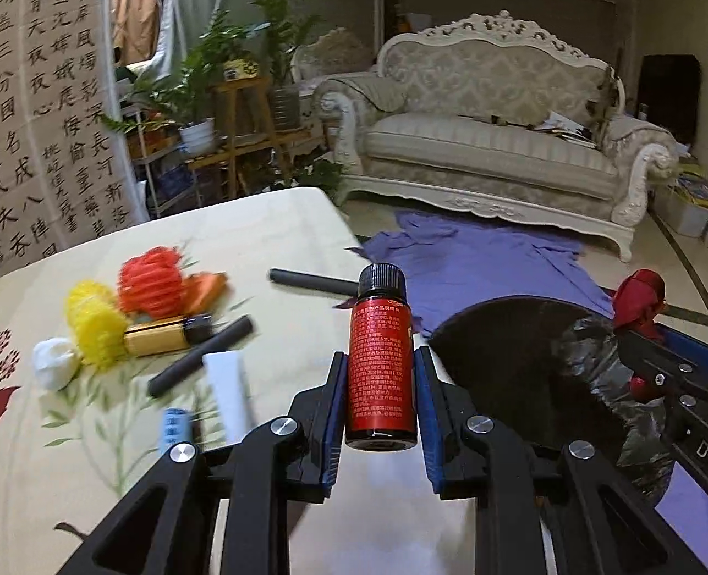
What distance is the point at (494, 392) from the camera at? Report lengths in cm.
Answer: 36.9 cm
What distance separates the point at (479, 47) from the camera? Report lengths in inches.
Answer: 64.8 in
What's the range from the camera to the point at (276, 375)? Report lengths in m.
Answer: 0.207 m
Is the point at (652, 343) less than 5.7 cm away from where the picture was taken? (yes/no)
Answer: no
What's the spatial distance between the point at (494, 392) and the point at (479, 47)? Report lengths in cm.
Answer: 219.0 cm
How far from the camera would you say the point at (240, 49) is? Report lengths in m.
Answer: 1.097 m
